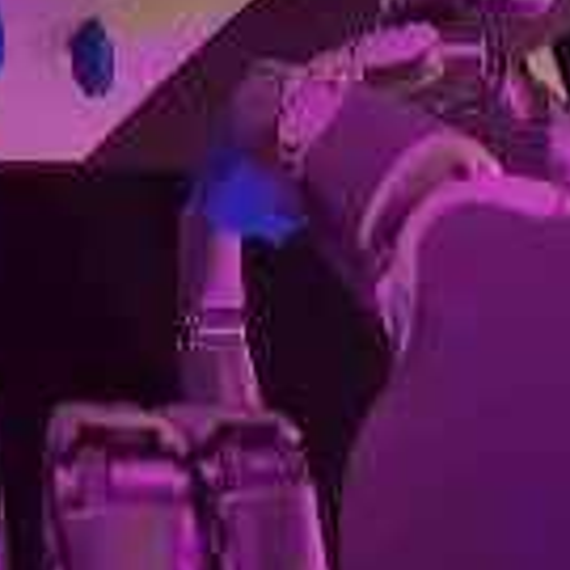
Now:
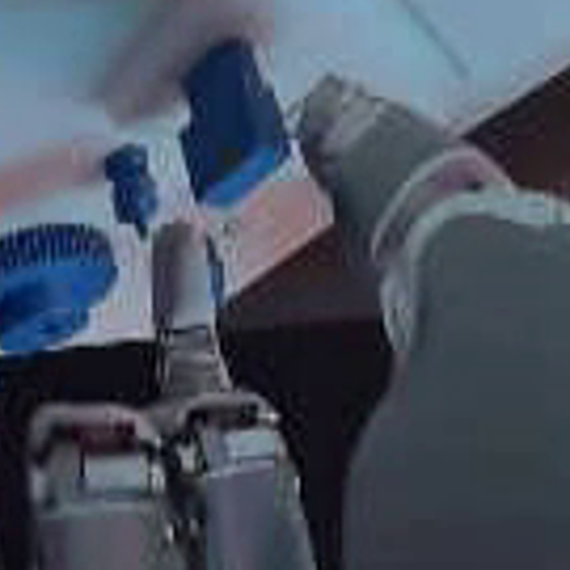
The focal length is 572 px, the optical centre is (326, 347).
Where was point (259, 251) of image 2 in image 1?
[150, 40]
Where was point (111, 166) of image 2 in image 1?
out of view
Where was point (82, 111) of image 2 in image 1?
out of view
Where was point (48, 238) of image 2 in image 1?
out of view
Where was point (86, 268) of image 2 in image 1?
out of view
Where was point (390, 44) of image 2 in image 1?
out of view
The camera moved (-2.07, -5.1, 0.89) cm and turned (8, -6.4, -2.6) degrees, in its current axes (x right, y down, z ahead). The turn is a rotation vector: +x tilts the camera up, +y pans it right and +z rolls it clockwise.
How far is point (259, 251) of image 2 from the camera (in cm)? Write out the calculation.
Match in image 1: (150, 40)
Lens distortion: too large to triangulate
Depth by eye ≈ 30.5 cm
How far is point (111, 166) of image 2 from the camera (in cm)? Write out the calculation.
Match in image 1: out of view, so can't triangulate
Depth by eye ≈ 16.0 cm
